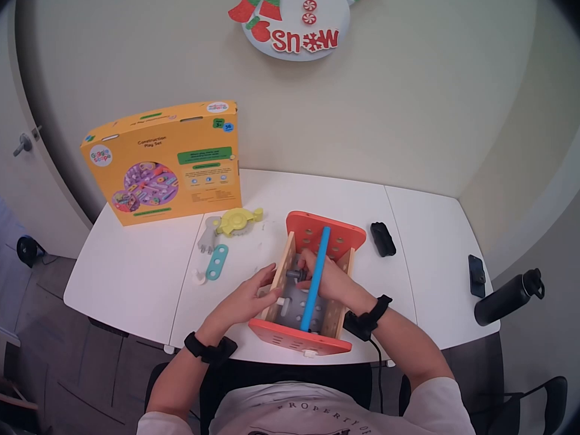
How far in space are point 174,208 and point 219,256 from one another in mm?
206

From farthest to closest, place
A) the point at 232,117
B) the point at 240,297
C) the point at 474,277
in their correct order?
the point at 474,277
the point at 232,117
the point at 240,297

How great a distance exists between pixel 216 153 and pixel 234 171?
0.072 metres

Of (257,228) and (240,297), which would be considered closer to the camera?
(240,297)

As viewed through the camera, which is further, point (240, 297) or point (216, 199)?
point (216, 199)

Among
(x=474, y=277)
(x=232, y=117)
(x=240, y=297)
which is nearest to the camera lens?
(x=240, y=297)

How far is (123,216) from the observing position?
0.558m

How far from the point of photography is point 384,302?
0.368 meters

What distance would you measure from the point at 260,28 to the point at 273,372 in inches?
30.60

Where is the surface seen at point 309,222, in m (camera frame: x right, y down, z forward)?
(0.040, 0.011, 0.485)

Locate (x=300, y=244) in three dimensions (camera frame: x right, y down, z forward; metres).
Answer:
(0.025, 0.065, 0.547)

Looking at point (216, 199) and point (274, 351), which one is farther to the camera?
point (216, 199)

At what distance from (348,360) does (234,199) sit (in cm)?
51.7

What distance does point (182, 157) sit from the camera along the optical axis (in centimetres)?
49.0

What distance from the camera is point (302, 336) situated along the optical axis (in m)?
0.319

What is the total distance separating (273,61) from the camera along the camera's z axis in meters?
0.491

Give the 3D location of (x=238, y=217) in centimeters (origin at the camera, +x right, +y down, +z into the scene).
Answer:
(-13.8, 0.1, 60.5)

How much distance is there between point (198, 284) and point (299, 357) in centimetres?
29.2

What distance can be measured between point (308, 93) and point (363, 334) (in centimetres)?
56.9

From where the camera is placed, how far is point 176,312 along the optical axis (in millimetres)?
461

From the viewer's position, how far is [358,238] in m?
0.479

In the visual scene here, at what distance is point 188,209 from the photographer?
24.75 inches

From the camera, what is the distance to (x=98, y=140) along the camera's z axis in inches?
14.59
